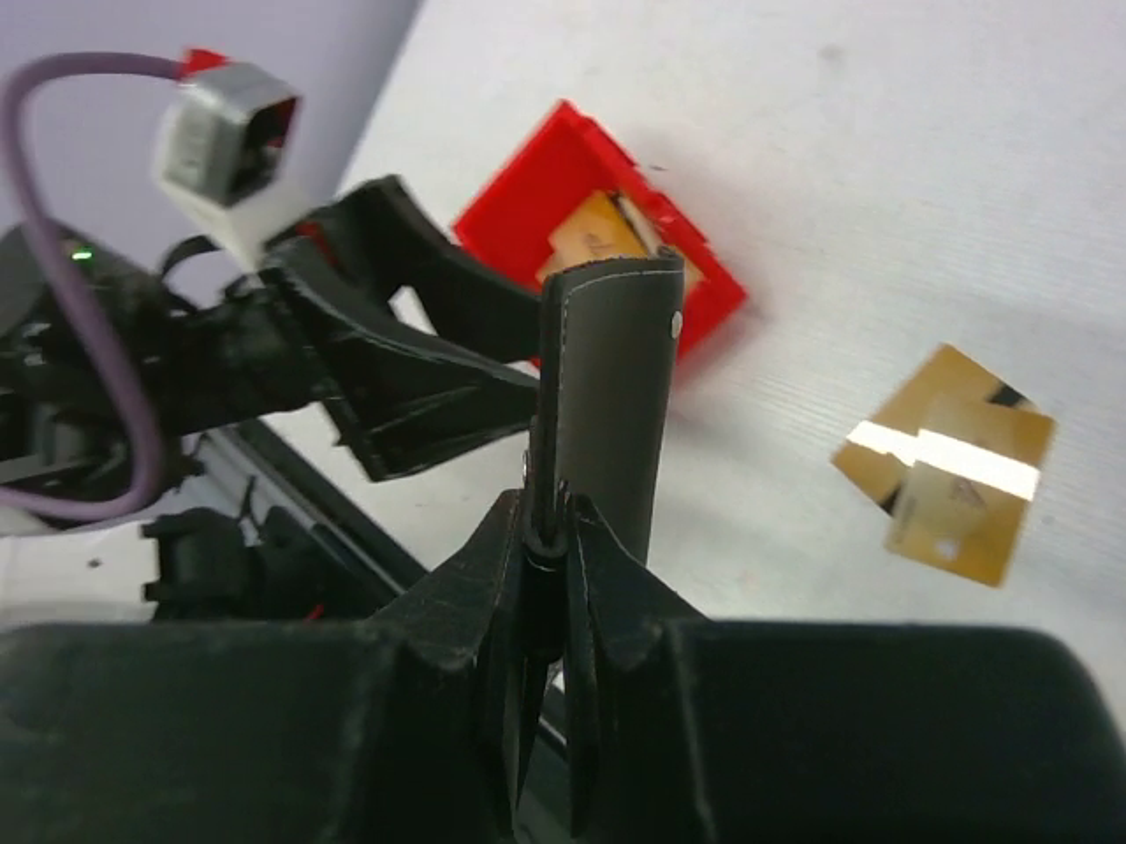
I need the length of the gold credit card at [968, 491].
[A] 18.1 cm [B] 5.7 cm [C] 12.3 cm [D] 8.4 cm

D

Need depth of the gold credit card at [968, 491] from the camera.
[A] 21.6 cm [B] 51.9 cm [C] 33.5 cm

C

